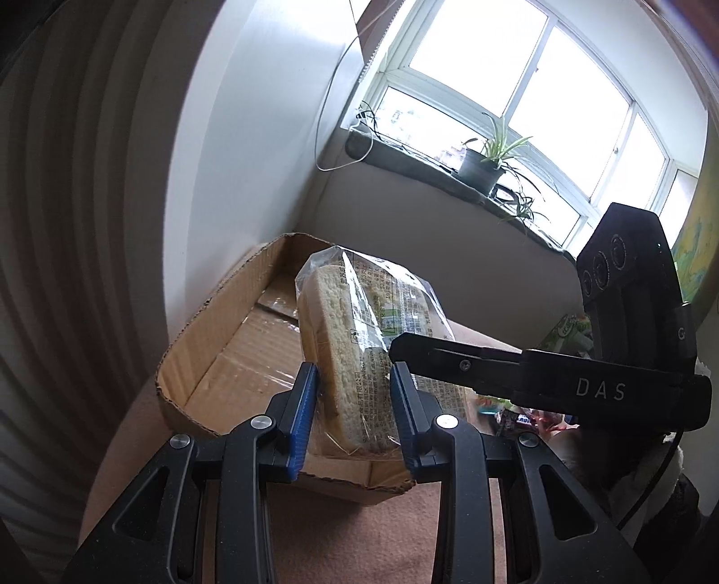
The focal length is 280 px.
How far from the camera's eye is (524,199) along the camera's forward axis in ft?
2.15

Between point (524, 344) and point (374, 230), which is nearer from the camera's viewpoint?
point (374, 230)

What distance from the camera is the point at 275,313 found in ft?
0.96

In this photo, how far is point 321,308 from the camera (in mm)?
133

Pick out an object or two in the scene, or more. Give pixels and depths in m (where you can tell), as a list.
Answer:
- potted plant [485,161]: 0.701 m
- clear printed bag [360,346]

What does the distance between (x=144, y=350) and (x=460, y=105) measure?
1.64 metres

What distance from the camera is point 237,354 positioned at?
232 millimetres

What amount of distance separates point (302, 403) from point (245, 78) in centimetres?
22.0

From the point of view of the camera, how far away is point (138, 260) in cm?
15.3

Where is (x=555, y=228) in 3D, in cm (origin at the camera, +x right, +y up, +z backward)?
(138.8, 48.1, -149.1)

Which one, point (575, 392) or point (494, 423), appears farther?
point (494, 423)

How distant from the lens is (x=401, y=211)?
77.1 cm

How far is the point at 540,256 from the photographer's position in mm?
801

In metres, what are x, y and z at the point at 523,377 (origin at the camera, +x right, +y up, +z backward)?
(0.053, -0.025, -0.073)

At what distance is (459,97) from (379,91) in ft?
1.43

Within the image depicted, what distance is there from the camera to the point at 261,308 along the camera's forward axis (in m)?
0.29

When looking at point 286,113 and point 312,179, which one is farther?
point 312,179

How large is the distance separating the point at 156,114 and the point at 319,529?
280 millimetres
